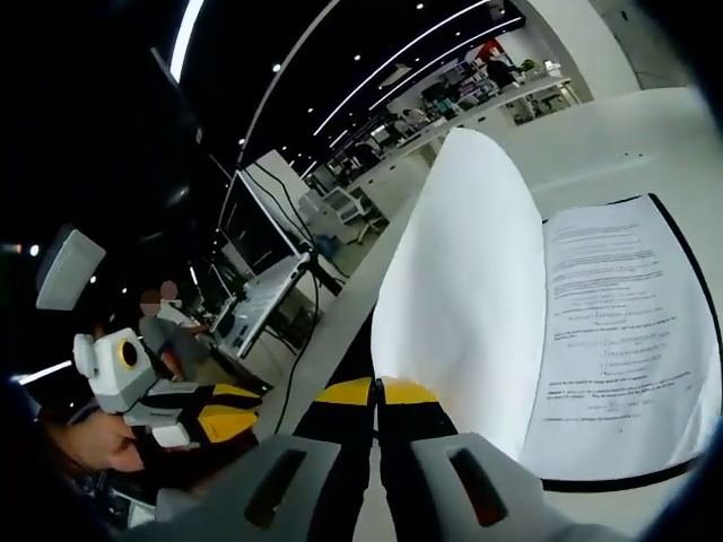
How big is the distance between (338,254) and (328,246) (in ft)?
0.807

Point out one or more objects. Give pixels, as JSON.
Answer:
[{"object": "big white page", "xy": [464, 272]}, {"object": "black folder", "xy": [599, 484]}, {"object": "printed page", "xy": [610, 328]}]

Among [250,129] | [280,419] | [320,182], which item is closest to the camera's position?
[280,419]

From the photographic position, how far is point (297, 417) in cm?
32.2

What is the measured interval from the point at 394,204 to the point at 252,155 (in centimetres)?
327.1

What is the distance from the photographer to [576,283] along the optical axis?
0.165 meters

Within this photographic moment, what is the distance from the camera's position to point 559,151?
14.08 inches

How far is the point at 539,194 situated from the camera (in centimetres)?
32.1

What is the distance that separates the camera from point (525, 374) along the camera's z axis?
145mm

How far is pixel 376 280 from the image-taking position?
0.505m

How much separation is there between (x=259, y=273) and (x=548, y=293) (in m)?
0.731

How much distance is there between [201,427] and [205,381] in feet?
5.044

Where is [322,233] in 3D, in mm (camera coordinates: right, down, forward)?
(-816, -717, 3883)

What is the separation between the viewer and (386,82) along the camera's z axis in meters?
4.228

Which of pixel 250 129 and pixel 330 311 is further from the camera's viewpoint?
pixel 250 129

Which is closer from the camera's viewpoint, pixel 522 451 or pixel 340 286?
pixel 522 451

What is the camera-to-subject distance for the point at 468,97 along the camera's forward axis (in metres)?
2.847

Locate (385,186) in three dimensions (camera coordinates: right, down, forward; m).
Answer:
(0.166, -1.039, 2.642)
